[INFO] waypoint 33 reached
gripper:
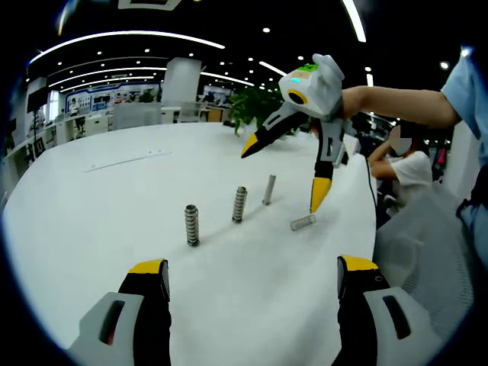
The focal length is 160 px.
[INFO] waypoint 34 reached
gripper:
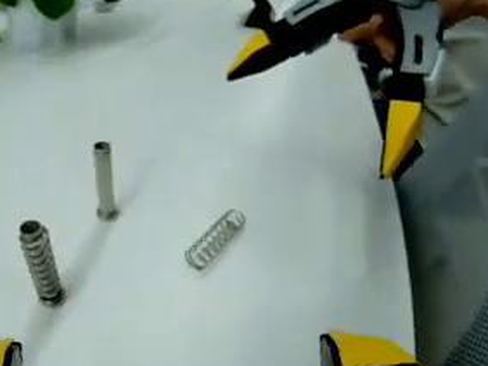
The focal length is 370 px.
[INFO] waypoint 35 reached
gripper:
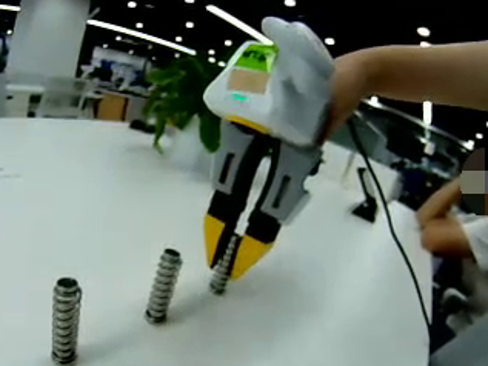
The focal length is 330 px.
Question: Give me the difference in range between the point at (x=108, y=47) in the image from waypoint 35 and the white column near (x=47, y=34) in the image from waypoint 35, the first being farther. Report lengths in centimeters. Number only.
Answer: 139.2

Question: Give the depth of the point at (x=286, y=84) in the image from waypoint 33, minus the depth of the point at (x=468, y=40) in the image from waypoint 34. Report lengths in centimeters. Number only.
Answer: -58.0

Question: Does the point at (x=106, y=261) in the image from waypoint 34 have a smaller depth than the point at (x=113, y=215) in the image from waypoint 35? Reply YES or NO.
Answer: YES

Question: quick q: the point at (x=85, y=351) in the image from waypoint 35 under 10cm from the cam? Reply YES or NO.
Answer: NO

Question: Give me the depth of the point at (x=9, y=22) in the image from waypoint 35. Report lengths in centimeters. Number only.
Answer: 444.3

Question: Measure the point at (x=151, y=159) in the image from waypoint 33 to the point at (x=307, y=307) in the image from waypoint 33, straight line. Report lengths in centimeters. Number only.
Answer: 48.7

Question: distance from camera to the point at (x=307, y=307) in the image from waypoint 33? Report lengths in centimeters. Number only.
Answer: 13.4

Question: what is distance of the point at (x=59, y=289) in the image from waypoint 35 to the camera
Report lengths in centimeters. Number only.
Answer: 13.9

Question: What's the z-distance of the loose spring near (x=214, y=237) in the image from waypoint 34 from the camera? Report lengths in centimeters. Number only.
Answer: 24.5

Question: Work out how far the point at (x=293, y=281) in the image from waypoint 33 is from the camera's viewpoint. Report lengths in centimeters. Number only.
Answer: 16.5

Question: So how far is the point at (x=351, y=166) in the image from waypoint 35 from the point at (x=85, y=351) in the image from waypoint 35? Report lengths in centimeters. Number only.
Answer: 146.0

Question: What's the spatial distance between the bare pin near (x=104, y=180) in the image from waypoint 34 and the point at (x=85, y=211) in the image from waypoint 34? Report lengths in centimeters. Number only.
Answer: 3.9

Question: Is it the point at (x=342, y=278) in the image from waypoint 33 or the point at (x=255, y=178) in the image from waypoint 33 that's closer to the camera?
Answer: point at (x=342, y=278) in the image from waypoint 33

